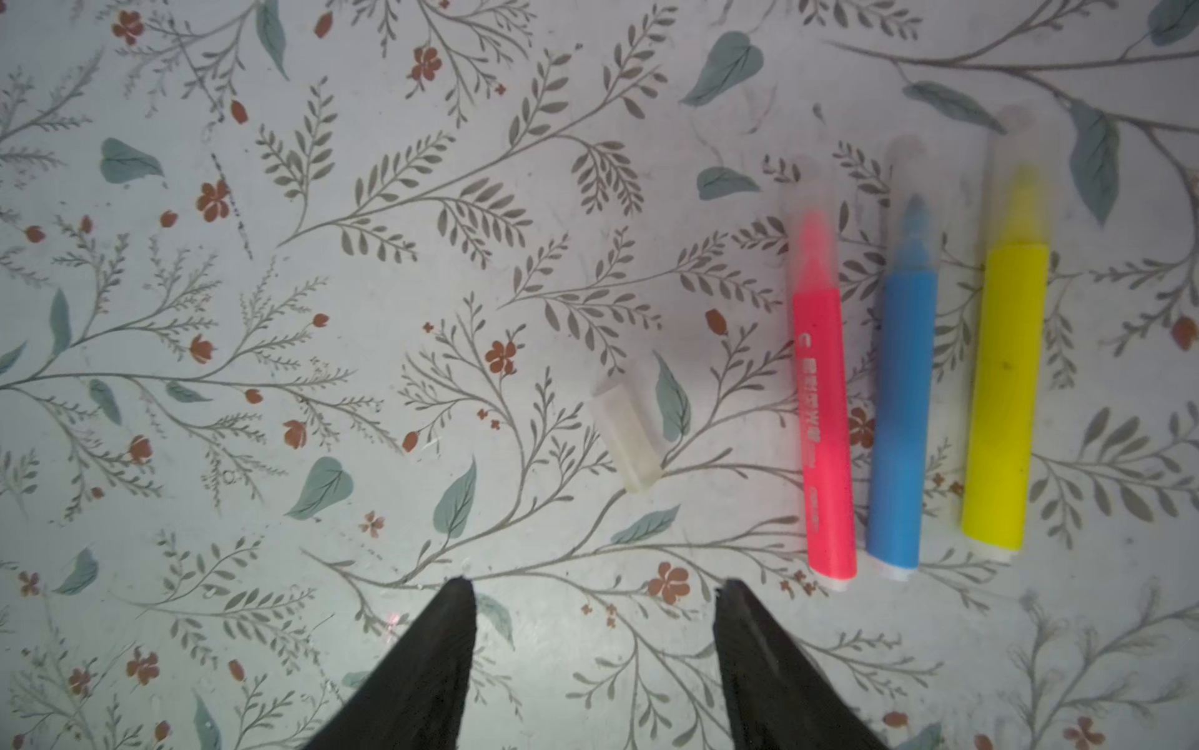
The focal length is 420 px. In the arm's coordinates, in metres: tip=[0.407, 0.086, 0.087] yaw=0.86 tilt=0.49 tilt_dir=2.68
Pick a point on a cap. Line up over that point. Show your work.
Cap: pixel (626, 436)
Where the gripper would land: (614, 501)
Offset right in the picture ≈ 0.005 m
Offset up in the picture ≈ 0.026 m
Picture right, in the arm's axes = (cos(yaw), sin(yaw)) = (cos(0.86), sin(0.86)) = (0.652, 0.758)
Picture up, in the arm's axes = (-sin(yaw), cos(yaw)) = (-0.758, 0.652)
Move = offset right × picture right + offset up × picture up = 0.005 × (0.652, 0.758) + 0.026 × (-0.758, 0.652) = (-0.016, 0.021) m
Target = tip + move = (0.407, 0.086) + (-0.016, 0.021) = (0.391, 0.107) m
Distance to move = √((-0.016)² + 0.021²) = 0.026 m
Lined up before moving (within 0.02 m)? 0.026 ≥ 0.02, so no
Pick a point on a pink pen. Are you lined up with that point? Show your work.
Pink pen: pixel (823, 422)
Where the gripper would land: (614, 501)
Offset right in the picture ≈ 0.073 m
Offset up in the picture ≈ 0.032 m
Picture right, in the arm's axes = (cos(yaw), sin(yaw)) = (cos(0.86), sin(0.86)) = (0.652, 0.758)
Picture up, in the arm's axes = (-sin(yaw), cos(yaw)) = (-0.758, 0.652)
Move = offset right × picture right + offset up × picture up = 0.073 × (0.652, 0.758) + 0.032 × (-0.758, 0.652) = (0.023, 0.076) m
Target = tip + move = (0.407, 0.086) + (0.023, 0.076) = (0.430, 0.162) m
Distance to move = √(0.023² + 0.076²) = 0.079 m
Lined up (within 0.02 m)? 0.079 ≥ 0.02, so no
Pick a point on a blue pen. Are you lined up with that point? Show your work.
Blue pen: pixel (901, 416)
Where the gripper would land: (614, 501)
Offset right in the picture ≈ 0.098 m
Offset up in the picture ≈ 0.034 m
Picture right, in the arm's axes = (cos(yaw), sin(yaw)) = (cos(0.86), sin(0.86)) = (0.652, 0.758)
Picture up, in the arm's axes = (-sin(yaw), cos(yaw)) = (-0.758, 0.652)
Move = offset right × picture right + offset up × picture up = 0.098 × (0.652, 0.758) + 0.034 × (-0.758, 0.652) = (0.038, 0.096) m
Target = tip + move = (0.407, 0.086) + (0.038, 0.096) = (0.445, 0.182) m
Distance to move = √(0.038² + 0.096²) = 0.103 m
Lined up (within 0.02 m)? 0.103 ≥ 0.02, so no
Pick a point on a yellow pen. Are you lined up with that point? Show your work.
Yellow pen: pixel (1003, 389)
Where the gripper would land: (614, 501)
Offset right in the picture ≈ 0.129 m
Offset up in the picture ≈ 0.042 m
Picture right, in the arm's axes = (cos(yaw), sin(yaw)) = (cos(0.86), sin(0.86)) = (0.652, 0.758)
Picture up, in the arm's axes = (-sin(yaw), cos(yaw)) = (-0.758, 0.652)
Move = offset right × picture right + offset up × picture up = 0.129 × (0.652, 0.758) + 0.042 × (-0.758, 0.652) = (0.052, 0.125) m
Target = tip + move = (0.407, 0.086) + (0.052, 0.125) = (0.459, 0.211) m
Distance to move = √(0.052² + 0.125²) = 0.135 m
Lined up (within 0.02 m)? 0.135 ≥ 0.02, so no
